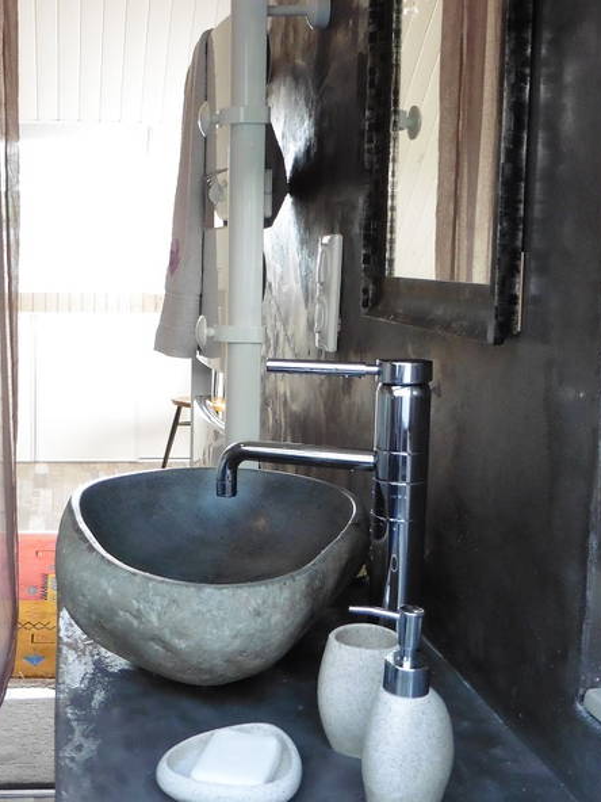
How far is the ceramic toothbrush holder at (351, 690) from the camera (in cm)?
82.5
